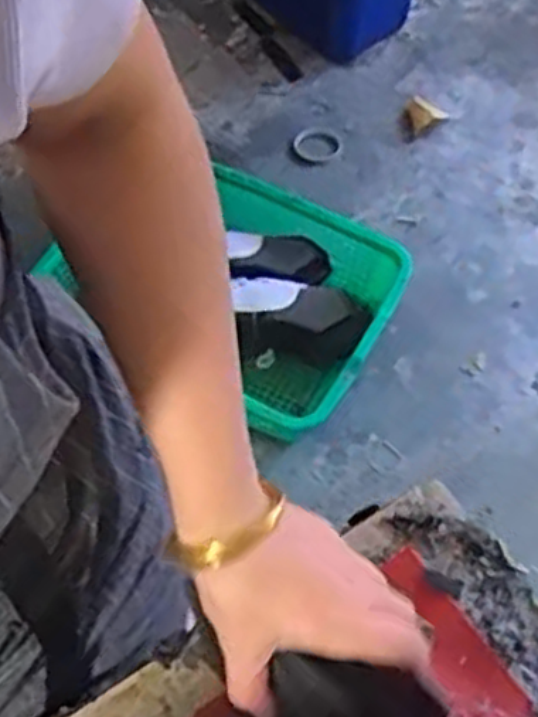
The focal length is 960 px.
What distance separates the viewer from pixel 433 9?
1.94 meters

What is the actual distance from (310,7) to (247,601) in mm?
1514

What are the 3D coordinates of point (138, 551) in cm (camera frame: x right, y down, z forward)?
(-6.9, 10.2, 51.8)

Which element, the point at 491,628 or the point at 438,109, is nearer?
the point at 491,628

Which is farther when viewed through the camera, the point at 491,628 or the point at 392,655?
the point at 491,628

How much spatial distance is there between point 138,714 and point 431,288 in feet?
3.71

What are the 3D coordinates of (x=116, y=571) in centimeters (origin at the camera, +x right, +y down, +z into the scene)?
(-7.8, 10.9, 50.4)

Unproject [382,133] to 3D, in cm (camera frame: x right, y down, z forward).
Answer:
(20.7, -40.9, 171.2)

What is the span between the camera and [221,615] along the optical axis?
45.9cm

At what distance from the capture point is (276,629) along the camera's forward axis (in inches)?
17.95

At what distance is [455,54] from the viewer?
1.88 meters

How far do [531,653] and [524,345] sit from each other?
3.305 ft

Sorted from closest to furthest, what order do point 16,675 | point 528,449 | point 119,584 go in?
point 16,675 < point 119,584 < point 528,449

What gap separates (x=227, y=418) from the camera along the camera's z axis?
0.43 meters

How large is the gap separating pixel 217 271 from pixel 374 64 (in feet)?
4.91

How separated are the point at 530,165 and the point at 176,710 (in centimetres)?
139.5

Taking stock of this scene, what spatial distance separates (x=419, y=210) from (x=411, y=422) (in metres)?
0.40

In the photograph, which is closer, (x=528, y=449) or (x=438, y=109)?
(x=528, y=449)

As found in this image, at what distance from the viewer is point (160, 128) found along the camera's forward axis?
388mm

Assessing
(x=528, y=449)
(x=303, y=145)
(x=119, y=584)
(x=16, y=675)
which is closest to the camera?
(x=16, y=675)

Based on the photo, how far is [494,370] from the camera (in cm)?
148.6

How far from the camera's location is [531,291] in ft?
5.07

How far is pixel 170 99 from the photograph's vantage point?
1.271 feet
